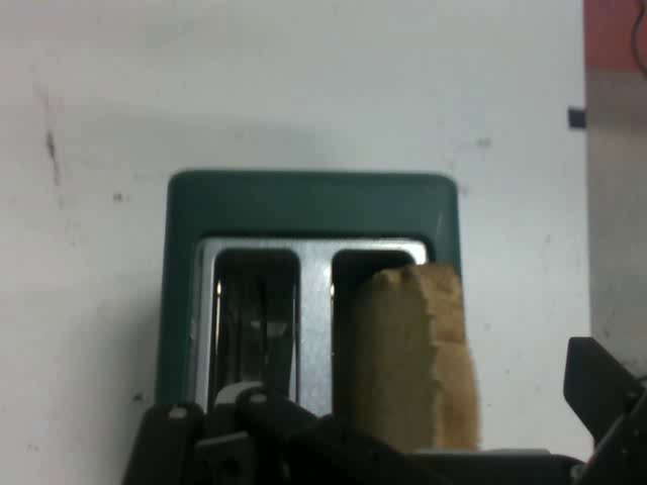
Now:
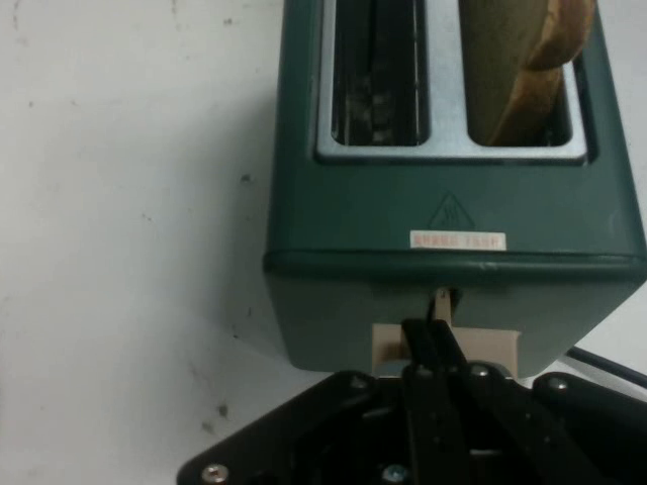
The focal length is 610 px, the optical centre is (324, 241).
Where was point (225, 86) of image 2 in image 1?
[115, 281]
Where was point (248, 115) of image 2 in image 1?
[139, 318]
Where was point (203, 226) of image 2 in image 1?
[91, 458]
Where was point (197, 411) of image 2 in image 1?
out of view
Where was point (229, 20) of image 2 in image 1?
[120, 195]
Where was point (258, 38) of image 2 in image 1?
[151, 220]
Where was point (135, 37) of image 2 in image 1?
[13, 216]
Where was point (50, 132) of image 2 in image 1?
out of view
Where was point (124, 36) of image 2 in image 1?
[1, 214]
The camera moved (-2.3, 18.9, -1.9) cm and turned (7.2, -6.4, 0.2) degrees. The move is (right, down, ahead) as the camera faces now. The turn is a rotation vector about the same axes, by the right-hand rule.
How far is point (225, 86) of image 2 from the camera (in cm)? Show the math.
In image 1: (115, 281)
Lens distortion: small
Corrected for the turn = (115, 281) rotated by (-7.2, 6.4, -0.2) degrees = (186, 357)
Shift in y = 357 - 86 = 271 px
Pixels from centre = 357 - 241 = 116 px
Depth = (focal length * move down - pixels from centre * move ahead) / shift = (610 * 18.9 - 116 * (-1.9)) / 271 = (11529 - (-220.4)) / 271 = 11749.4 / 271 = 43.4 cm
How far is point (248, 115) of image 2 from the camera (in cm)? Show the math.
In image 1: (139, 318)
Lens distortion: small
Corrected for the turn = (139, 318) rotated by (-7.2, 6.4, -0.2) degrees = (208, 395)
Shift in y = 395 - 115 = 280 px
Pixels from centre = 395 - 241 = 154 px
Depth = (focal length * move down - pixels from centre * move ahead) / shift = (610 * 18.9 - 154 * (-1.9)) / 280 = (11529 - (-292.6)) / 280 = 11821.6 / 280 = 42.2 cm
